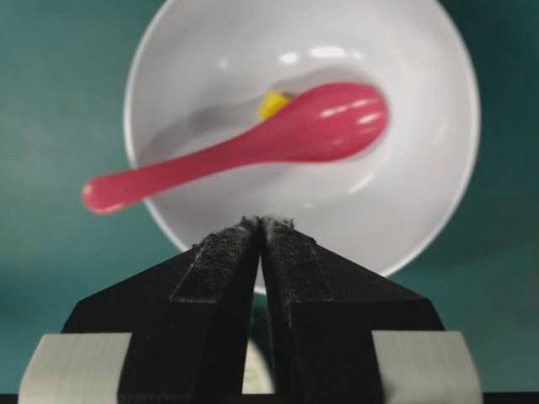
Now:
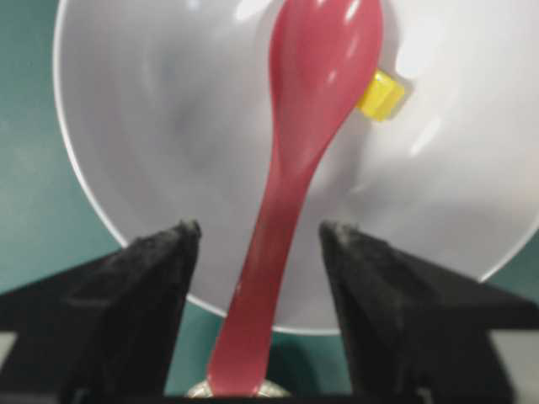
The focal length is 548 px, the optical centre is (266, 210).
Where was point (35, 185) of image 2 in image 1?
[99, 157]
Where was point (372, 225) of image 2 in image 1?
[323, 233]
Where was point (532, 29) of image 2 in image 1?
[446, 122]
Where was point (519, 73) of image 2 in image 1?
[435, 149]
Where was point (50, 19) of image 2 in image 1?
[134, 44]
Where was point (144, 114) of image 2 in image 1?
[182, 125]
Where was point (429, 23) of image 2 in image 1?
[392, 100]
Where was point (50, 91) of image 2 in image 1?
[123, 93]
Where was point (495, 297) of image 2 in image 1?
on the gripper
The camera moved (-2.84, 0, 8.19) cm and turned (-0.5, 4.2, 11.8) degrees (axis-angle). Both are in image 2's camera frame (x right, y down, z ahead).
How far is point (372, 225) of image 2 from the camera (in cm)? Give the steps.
In image 1: (323, 233)
Lens distortion: small
With the camera's turn undone = (323, 233) rotated by (0.5, -4.2, -11.8) degrees = (286, 220)
Disparity in x = 286 - 372 = -86 px
Pixels from centre = 286 - 266 = 20 px
Depth = (focal length · move right - pixels from centre · move ahead) / disparity = (548 · (-2.84) - 20 · 8.19) / (-86) = (-1556.32 - 163.8) / (-86) = -1720.12 / (-86) = 20.0 cm
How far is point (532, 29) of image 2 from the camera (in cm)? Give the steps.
In image 1: (446, 122)
Lens distortion: small
With the camera's turn undone = (446, 122) rotated by (0.5, -4.2, -11.8) degrees = (381, 89)
Disparity in x = 381 - 532 = -151 px
Pixels from centre = 381 - 266 = 115 px
Depth = (focal length · move right - pixels from centre · move ahead) / disparity = (548 · (-2.84) - 115 · 8.19) / (-151) = (-1556.32 - 941.85) / (-151) = -2498.17 / (-151) = 16.5 cm
